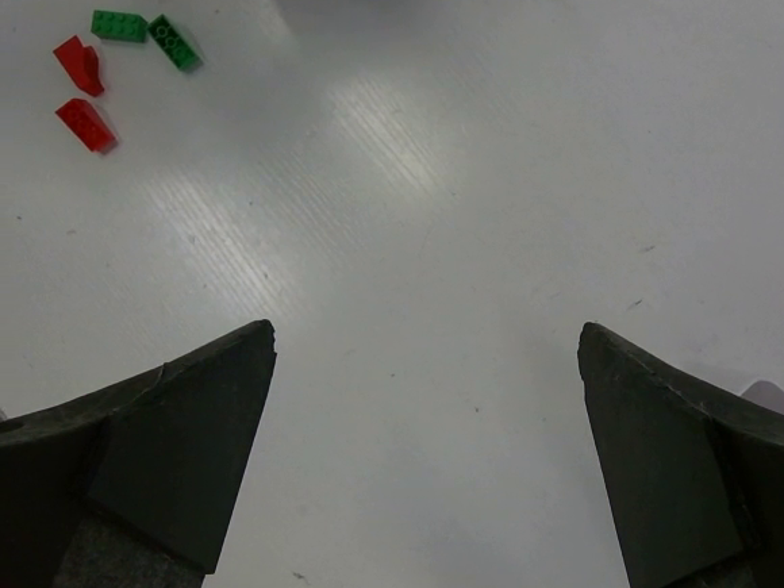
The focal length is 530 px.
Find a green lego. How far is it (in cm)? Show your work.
Location: (160, 29)
Opposite edges: (154, 20), (191, 66)
Apparent size = sqrt((191 - 154)^2 + (66 - 20)^2) = 59 px
Physical size: about 4.0 cm
Distance from the camera = focal length * physical size / apparent size = 530 * 4.0 / 59 = 35.9 cm
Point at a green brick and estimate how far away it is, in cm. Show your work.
Location: (125, 27)
Opposite edges: (93, 23), (146, 29)
Apparent size = sqrt((146 - 93)^2 + (29 - 23)^2) = 53 px
Physical size: about 3.4 cm
Distance from the camera = focal length * physical size / apparent size = 530 * 3.4 / 53 = 34.0 cm
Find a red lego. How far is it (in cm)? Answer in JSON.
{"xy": [79, 115], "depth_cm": 34.4}
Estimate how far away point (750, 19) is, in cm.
35.0
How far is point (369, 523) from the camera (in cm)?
33.9
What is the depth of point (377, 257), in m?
0.35
